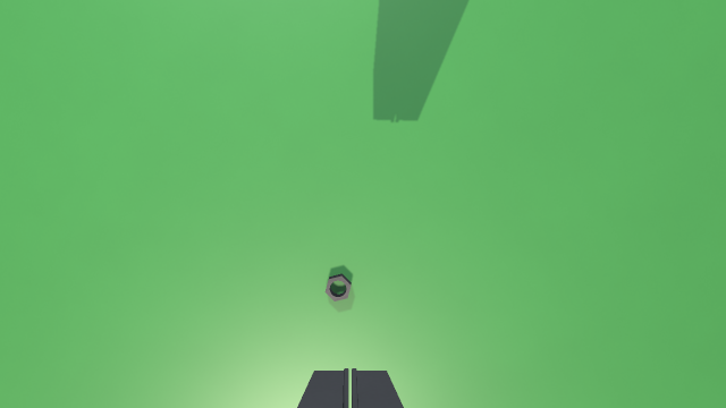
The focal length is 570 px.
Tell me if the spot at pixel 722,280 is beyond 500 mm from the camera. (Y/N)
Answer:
N
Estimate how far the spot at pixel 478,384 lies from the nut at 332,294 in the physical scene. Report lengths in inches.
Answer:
approx 2.9 in
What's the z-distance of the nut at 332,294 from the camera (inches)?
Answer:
Close to 9.2 in.
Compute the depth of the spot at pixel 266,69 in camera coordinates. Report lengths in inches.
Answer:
Its depth is about 9.1 in.
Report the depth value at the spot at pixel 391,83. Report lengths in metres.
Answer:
0.230 m or so.
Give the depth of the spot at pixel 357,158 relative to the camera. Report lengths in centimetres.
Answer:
Close to 23.3 cm.
